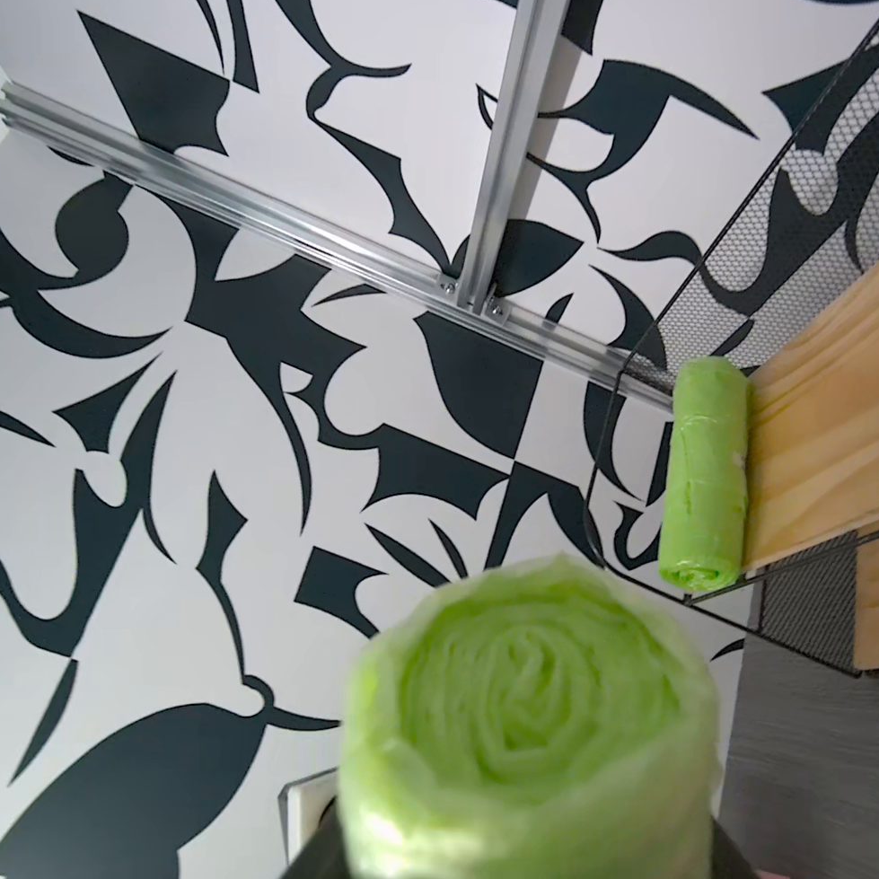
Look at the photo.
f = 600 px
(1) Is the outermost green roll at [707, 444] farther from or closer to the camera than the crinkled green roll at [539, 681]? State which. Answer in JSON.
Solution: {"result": "farther"}
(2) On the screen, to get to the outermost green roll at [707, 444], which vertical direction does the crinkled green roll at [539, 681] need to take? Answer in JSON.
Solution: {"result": "up"}
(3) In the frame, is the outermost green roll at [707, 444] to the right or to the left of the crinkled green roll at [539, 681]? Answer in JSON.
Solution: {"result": "right"}
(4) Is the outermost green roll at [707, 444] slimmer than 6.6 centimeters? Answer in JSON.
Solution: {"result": true}
